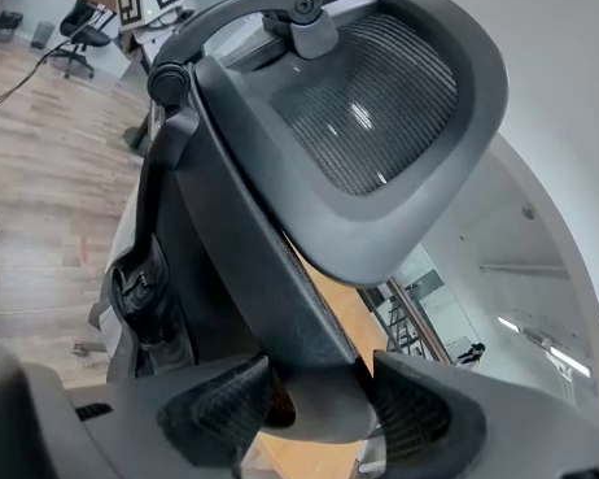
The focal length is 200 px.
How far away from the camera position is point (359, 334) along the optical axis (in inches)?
32.55

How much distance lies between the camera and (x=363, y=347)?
0.765 metres

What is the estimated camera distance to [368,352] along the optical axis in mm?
774

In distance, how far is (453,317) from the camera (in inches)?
165.93

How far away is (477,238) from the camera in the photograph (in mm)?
3656

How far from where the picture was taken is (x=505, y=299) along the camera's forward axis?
3305 millimetres

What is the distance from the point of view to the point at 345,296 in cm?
99.7

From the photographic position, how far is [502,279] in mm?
3269
